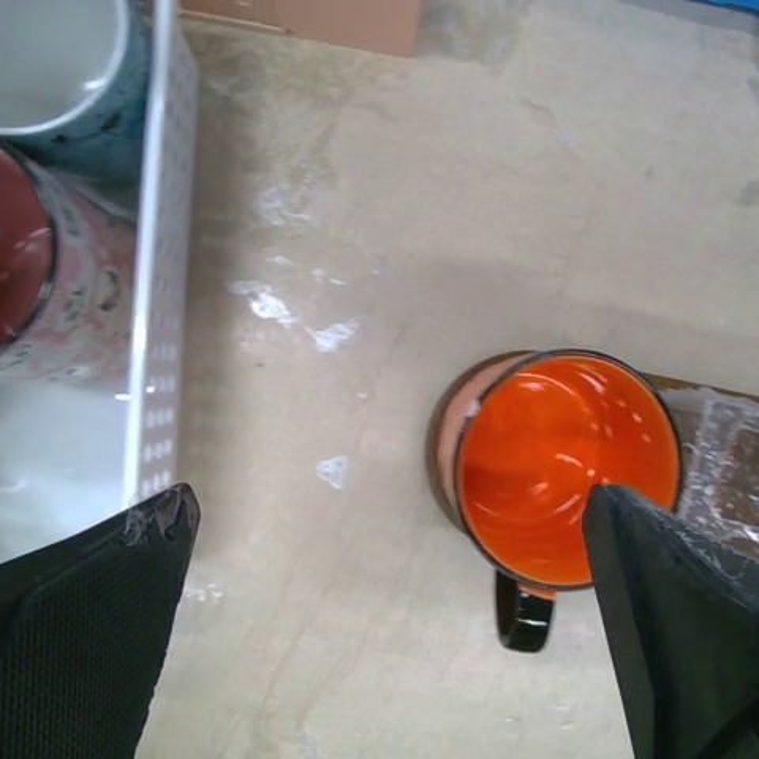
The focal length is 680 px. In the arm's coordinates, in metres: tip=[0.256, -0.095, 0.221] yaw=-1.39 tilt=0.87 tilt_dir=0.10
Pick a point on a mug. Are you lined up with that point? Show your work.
Mug: pixel (554, 422)
Spot straight below the gripper: (385, 448)
Error right in the picture ≈ 0.081 m
Error up in the picture ≈ 0.014 m
Picture right, in the arm's axes = (cos(yaw), sin(yaw)) = (cos(-1.39), sin(-1.39)) = (0.180, -0.984)
Picture up, in the arm's axes = (-sin(yaw), cos(yaw)) = (0.984, 0.180)
Move = error right · picture right + error up · picture up = 0.081 · (0.180, -0.984) + 0.014 · (0.984, 0.180) = (0.028, -0.077) m
Goal = tip + move = (0.256, -0.095) + (0.028, -0.077) = (0.284, -0.172) m
Distance to move = √(0.028² + (-0.077)²) = 0.082 m
Lined up (within 0.02 m)? 0.082 ≥ 0.02, so no
